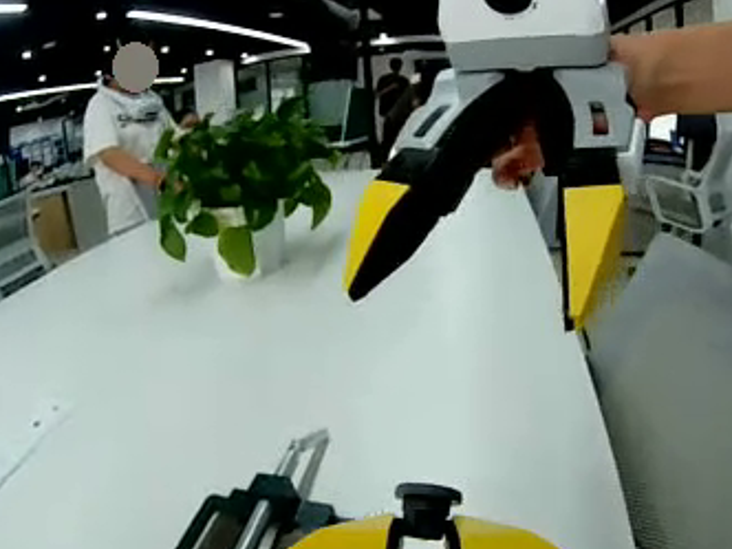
(1) Tell me if the small dark rubber stopper seen at column 426, row 503 is farther away than pixel column 494, row 283. True or false?
Solution: false
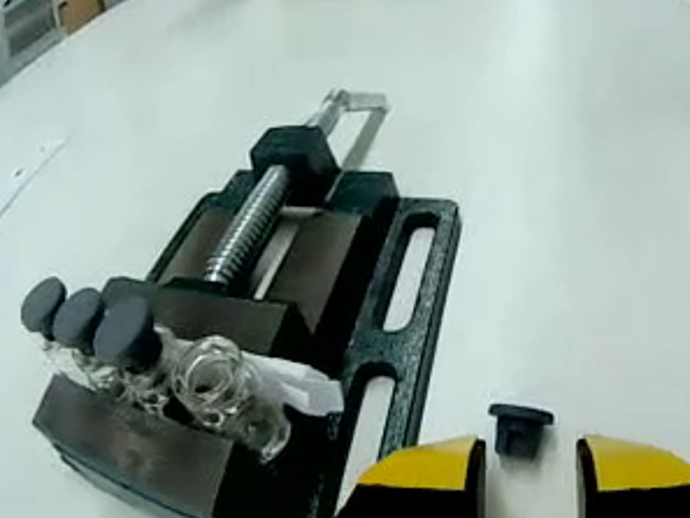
(2) Tell me if the stopper seen at column 523, row 430 is farther away than pixel column 272, row 108. True or false?
Solution: false
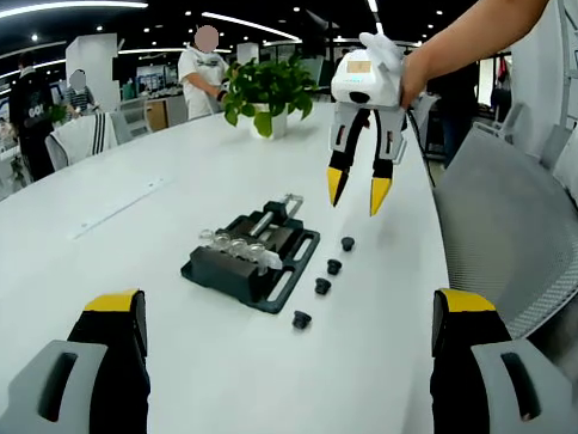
(3) Tell me if the vise seen at column 252, row 255 is farther away than pixel column 295, row 166. True or false?
Solution: false
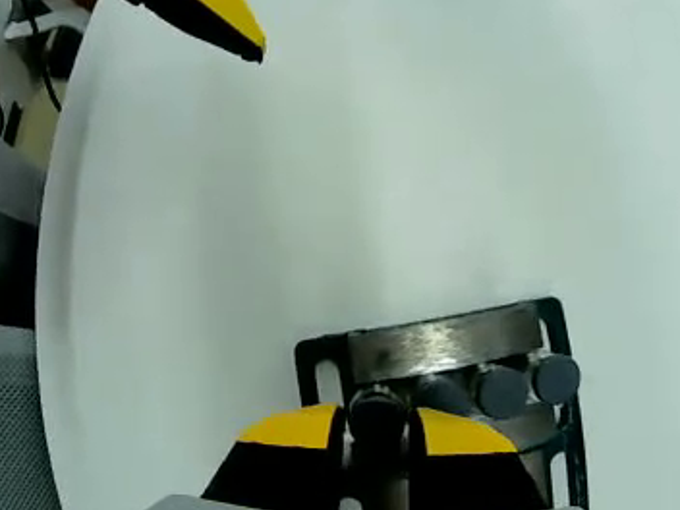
(4) Tell me if the dark rubber stopper seen at column 375, row 414 is farther away than pixel column 650, row 68. True or false?
Solution: false
